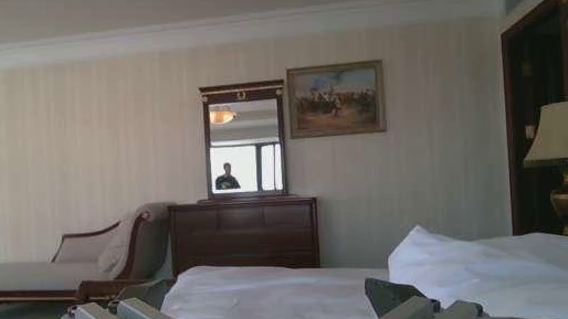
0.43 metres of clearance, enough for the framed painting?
no

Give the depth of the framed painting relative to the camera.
3.67 metres

